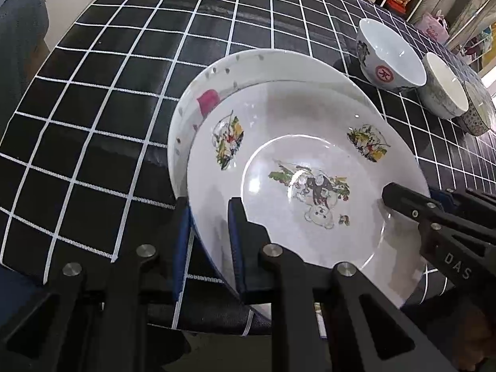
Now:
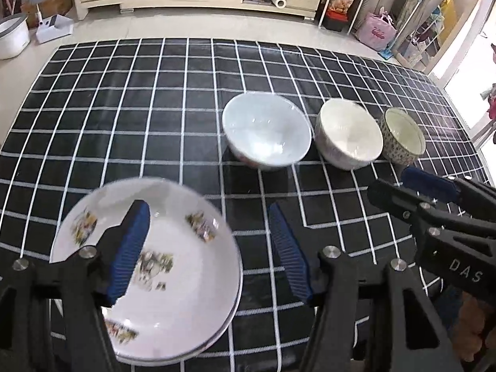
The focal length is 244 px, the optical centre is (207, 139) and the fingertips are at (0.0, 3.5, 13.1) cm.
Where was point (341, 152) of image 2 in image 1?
[446, 96]
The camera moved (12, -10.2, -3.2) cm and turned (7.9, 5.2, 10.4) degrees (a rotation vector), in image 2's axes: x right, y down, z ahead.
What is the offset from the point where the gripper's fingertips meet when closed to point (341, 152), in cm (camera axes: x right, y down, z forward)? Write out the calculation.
Match in image 1: (446, 96)
Lens distortion: too large to triangulate
Estimated depth ≈ 27.1 cm
Right of the camera ≈ 16.6 cm
Down from the camera ≈ 1.6 cm
From the fingertips = (right, down, depth) - fingertips = (16.6, 1.6, 27.1) - (0.0, 3.5, 13.1) = (16.6, -1.9, 14.0) cm
Between the fingers? no
